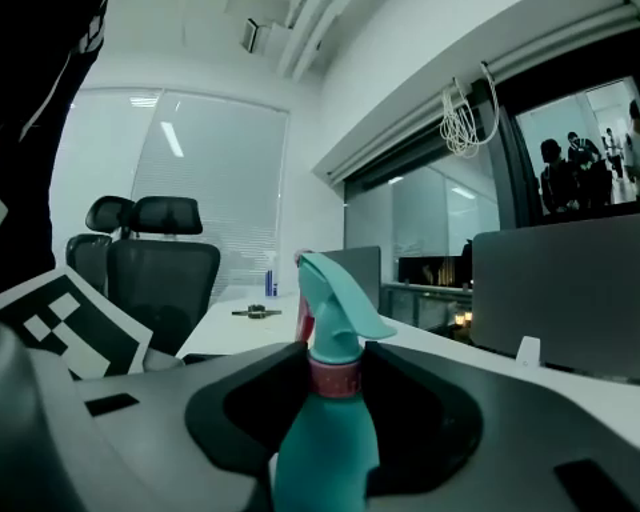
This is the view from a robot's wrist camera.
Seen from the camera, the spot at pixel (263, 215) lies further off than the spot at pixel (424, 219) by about 0.28 m.
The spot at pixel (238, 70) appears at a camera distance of 1.44 m.
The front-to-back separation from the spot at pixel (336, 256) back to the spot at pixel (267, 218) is 0.61 m.
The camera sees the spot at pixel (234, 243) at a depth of 1.54 m.
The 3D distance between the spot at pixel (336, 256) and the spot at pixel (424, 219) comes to 0.79 m.
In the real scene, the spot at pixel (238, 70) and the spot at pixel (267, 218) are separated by 1.52 m, point to point.
